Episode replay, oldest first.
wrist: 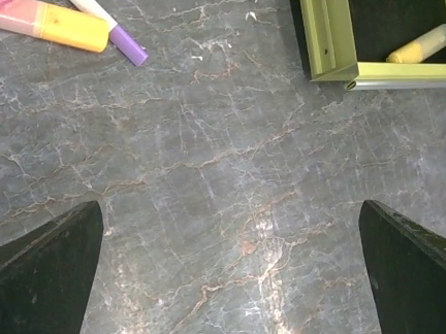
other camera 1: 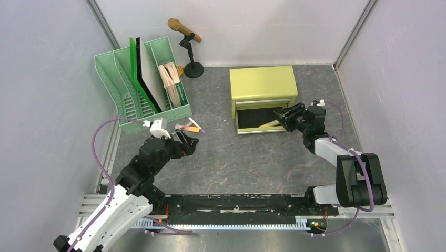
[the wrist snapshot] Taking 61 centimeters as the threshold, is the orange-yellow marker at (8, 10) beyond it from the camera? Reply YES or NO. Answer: NO
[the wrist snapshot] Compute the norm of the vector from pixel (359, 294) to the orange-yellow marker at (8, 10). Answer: roughly 34.6 centimeters
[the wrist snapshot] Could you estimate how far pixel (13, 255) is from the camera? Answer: roughly 10.0 centimeters
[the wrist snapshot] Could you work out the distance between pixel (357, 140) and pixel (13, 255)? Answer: roughly 37.0 centimeters
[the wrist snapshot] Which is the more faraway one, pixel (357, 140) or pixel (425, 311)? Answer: pixel (357, 140)
